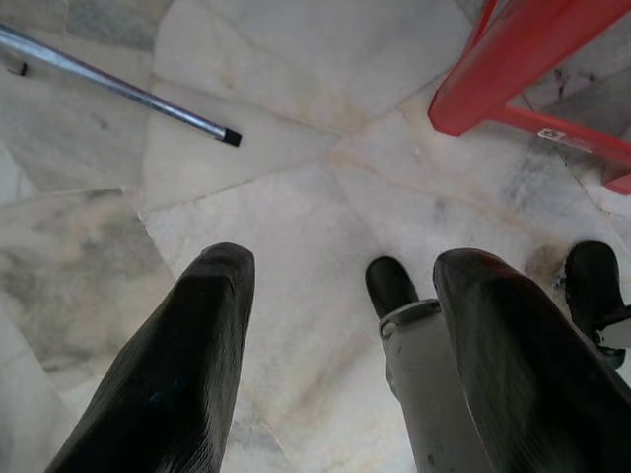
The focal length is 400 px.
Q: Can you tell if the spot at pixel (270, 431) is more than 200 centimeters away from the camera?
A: No.
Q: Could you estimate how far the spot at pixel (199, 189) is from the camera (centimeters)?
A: Approx. 67.7 centimeters.
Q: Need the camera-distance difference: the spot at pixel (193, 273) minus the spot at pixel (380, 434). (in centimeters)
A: Approx. -58.3 centimeters.
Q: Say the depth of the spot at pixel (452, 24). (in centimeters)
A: Approx. 63.3 centimeters.
